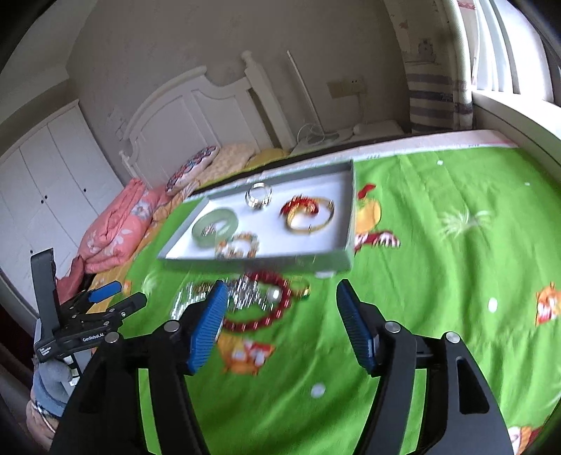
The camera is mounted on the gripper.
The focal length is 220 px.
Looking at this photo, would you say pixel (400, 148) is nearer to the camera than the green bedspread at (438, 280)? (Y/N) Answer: N
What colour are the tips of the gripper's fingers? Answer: Blue
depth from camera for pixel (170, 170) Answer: 147.5 centimeters
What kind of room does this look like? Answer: A bedroom
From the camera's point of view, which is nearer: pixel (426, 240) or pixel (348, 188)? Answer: pixel (426, 240)
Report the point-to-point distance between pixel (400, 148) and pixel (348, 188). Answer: 15.5 centimeters
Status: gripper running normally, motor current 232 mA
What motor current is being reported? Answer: 232 mA
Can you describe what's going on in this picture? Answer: A gripper with two dark fingers reaches over a green patterned cloth toward a shallow white tray holding bracelets and other jewellery, with more beaded pieces lying in front of it and a white headboard in the background.
